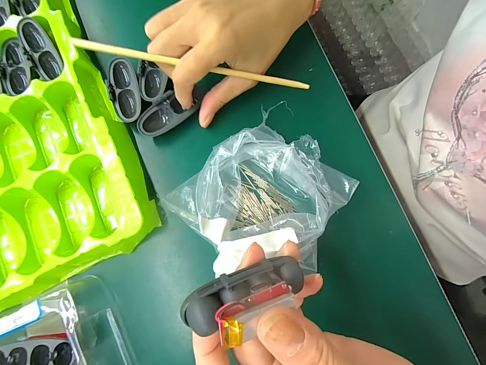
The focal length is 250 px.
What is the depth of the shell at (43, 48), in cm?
23.3
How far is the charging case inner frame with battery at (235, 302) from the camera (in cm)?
11.5
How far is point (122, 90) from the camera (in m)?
0.230
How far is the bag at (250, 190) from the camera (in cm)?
20.8
